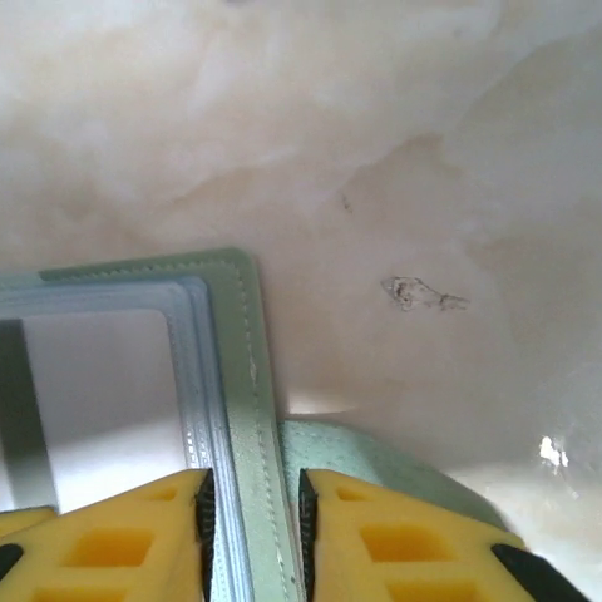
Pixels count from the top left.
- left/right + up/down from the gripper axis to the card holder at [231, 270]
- 0.6 centimeters left and 3.2 centimeters up in the gripper's own frame.
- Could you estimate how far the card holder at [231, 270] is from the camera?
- Its depth is about 11.0 centimeters.
